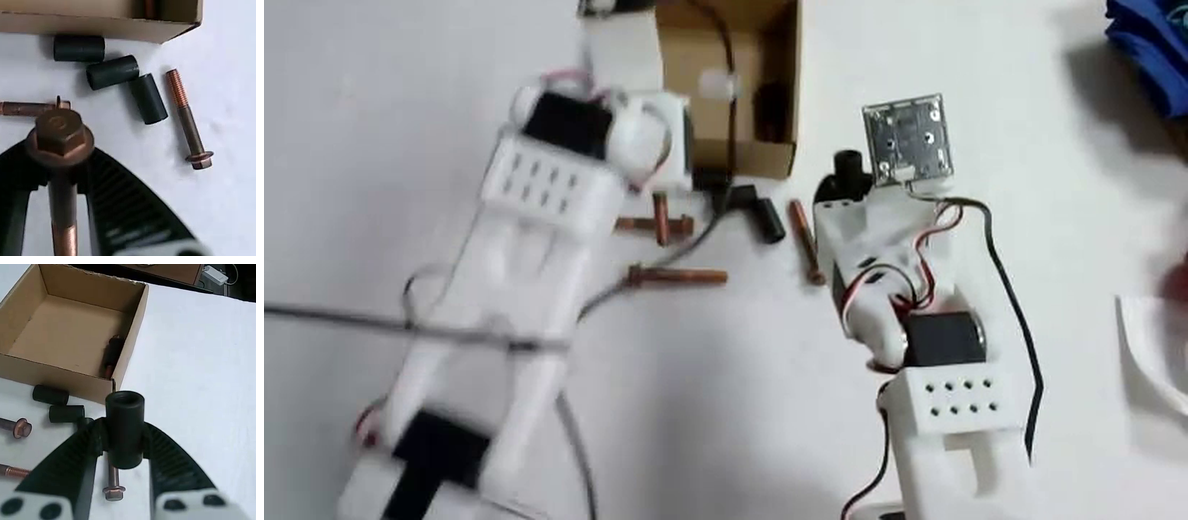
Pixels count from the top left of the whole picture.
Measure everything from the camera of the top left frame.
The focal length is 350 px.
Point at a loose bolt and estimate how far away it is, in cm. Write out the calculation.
Pixel: (185, 116)
Endpoints: (165, 75), (205, 168)
Size in the image = sqrt((205 - 165)^2 + (168 - 75)^2) = 101 px
Actual size ≈ 7.5 cm
Depth = focal length * actual size / size in the image = 350 * 7.5 / 101 = 26.0 cm
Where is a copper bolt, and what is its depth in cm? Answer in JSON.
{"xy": [62, 145], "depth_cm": 11.1}
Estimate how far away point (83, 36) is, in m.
0.248
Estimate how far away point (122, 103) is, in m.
0.262
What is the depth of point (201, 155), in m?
0.259
